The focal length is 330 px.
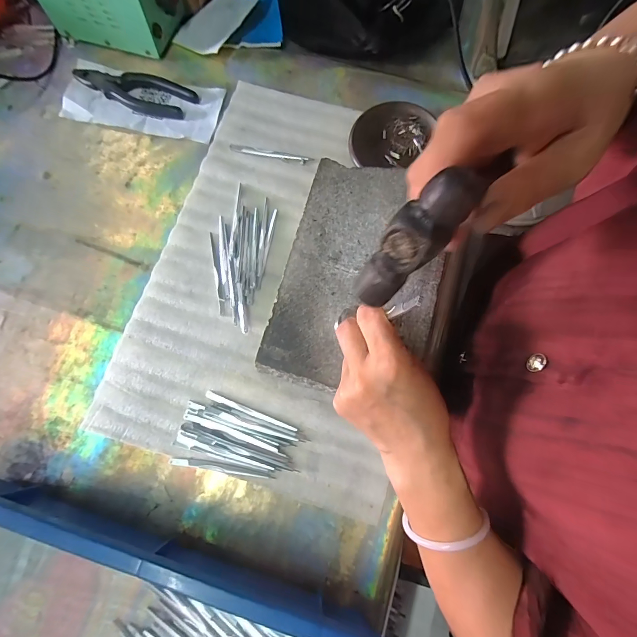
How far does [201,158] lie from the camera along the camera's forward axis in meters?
0.427

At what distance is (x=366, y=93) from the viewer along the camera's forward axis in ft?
1.488

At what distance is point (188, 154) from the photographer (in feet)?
1.404

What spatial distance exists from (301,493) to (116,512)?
188 mm

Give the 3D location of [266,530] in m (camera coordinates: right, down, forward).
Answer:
(-0.052, 0.213, 0.329)

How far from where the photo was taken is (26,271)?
399 millimetres

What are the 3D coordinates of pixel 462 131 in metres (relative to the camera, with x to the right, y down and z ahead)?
(0.057, -0.073, 0.131)

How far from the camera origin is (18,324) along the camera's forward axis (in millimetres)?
382

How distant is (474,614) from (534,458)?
0.126m

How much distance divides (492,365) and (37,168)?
58.1 cm

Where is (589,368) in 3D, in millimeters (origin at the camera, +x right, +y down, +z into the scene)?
(169, 31, 205)

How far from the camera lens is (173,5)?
1.481 ft

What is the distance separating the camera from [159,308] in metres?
0.379

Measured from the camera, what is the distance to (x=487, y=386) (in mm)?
279

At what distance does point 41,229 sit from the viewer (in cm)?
41.4

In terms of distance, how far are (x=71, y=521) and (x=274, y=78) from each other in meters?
0.548

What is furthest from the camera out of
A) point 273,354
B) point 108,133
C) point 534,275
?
point 108,133

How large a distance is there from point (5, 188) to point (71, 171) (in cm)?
8.5

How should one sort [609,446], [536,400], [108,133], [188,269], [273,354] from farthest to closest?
[108,133], [188,269], [273,354], [536,400], [609,446]

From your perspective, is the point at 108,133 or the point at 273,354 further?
the point at 108,133

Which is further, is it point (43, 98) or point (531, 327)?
point (43, 98)

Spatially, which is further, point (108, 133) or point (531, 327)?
point (108, 133)

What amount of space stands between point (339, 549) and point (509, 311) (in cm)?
27.5
